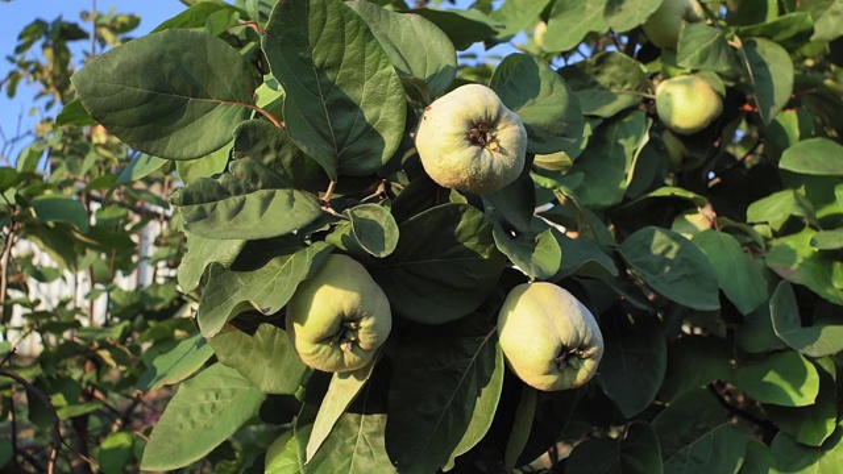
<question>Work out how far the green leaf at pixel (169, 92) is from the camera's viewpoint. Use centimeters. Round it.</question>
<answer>about 87 centimeters</answer>
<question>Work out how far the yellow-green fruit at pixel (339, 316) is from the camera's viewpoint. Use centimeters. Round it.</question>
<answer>about 81 centimeters</answer>
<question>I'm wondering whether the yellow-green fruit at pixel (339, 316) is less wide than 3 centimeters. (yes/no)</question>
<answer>no</answer>
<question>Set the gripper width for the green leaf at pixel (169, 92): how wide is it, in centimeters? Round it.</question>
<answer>about 8 centimeters</answer>
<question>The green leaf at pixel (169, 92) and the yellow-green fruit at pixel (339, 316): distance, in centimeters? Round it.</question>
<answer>about 19 centimeters</answer>
